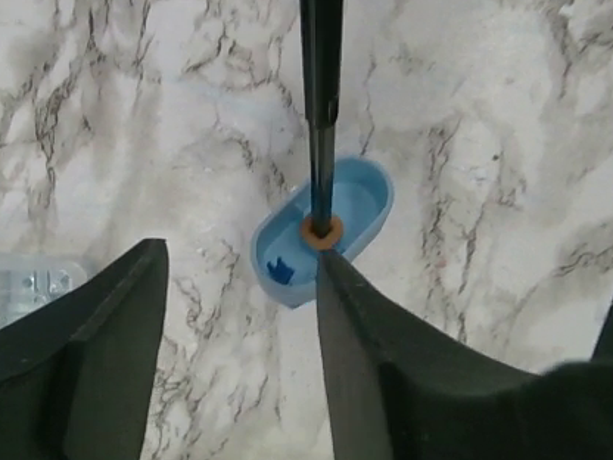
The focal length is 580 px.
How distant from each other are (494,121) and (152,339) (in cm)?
22.9

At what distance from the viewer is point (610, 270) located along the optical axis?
0.311m

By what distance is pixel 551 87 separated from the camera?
0.985 ft

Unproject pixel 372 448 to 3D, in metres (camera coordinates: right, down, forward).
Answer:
(0.008, 0.028, 0.078)

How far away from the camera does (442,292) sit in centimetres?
30.7

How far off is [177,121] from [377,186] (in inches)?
5.50

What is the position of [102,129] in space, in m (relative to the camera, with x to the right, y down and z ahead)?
(-0.106, -0.052, 0.289)

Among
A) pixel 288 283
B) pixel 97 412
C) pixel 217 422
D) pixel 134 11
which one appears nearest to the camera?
pixel 97 412

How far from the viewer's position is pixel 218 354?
303 mm

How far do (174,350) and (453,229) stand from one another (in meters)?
0.157

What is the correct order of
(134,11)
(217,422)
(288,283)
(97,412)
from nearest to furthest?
(97,412) → (288,283) → (134,11) → (217,422)

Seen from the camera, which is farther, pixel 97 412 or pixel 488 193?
pixel 488 193

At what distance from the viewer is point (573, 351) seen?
314mm

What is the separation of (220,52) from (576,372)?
278 mm

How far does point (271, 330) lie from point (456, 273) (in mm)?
100

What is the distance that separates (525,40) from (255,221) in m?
0.166

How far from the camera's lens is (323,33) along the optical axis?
100mm

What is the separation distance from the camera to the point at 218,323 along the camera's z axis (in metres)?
0.302

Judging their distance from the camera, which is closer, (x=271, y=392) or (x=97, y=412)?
(x=97, y=412)

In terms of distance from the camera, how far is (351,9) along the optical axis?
0.953 feet

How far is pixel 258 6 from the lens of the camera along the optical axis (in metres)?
0.288

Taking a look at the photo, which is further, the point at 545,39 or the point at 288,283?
the point at 545,39

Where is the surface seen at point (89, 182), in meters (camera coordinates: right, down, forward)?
(-0.113, -0.025, 0.291)
